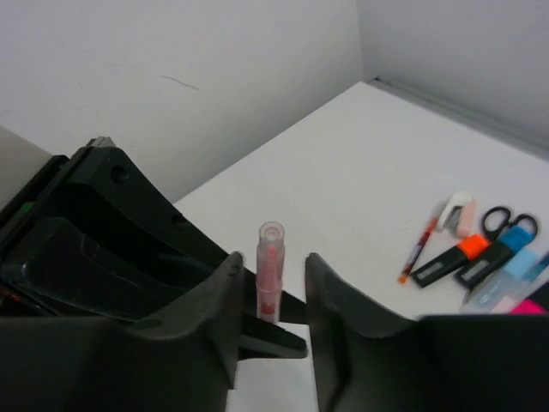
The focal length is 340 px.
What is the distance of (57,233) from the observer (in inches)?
4.39

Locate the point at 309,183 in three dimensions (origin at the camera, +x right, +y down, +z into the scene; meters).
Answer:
(0.055, -0.045, 0.609)

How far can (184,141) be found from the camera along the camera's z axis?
721 mm

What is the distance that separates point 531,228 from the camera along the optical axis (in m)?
0.438

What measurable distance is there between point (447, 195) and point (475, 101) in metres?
0.248

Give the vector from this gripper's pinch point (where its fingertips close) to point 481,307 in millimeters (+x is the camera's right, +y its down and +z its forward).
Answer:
(238, 92, 240)

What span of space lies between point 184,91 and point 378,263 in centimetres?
48.9

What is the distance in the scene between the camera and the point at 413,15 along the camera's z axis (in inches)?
25.43

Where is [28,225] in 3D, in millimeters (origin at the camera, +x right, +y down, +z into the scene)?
(-86, 6, 115)

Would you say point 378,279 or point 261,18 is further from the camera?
point 261,18

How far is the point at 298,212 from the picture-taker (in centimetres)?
57.3

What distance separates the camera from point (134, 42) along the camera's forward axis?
0.573 meters

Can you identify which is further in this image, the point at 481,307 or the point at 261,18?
the point at 261,18

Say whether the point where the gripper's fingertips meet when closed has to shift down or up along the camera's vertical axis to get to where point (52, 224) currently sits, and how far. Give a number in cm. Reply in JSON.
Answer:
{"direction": "up", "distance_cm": 1.8}

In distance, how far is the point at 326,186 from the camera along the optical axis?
0.592 metres

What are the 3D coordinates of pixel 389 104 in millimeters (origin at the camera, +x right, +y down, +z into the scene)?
(225, -212, 685)

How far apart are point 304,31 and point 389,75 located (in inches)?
8.92

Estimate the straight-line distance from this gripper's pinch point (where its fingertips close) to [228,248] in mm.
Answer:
430

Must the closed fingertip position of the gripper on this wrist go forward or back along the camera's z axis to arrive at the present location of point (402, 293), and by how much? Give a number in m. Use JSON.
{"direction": "forward", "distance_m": 0.288}

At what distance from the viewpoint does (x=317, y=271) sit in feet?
0.385

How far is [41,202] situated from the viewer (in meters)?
0.121

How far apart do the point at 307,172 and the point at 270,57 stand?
0.281 metres

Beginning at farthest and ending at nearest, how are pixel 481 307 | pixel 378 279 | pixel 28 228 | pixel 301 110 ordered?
pixel 301 110 → pixel 378 279 → pixel 481 307 → pixel 28 228

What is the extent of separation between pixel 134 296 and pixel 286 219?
44.9 centimetres

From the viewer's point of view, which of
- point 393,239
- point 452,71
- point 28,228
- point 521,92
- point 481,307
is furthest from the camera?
point 452,71

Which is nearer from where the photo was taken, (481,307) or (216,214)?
(481,307)

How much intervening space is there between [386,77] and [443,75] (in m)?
0.162
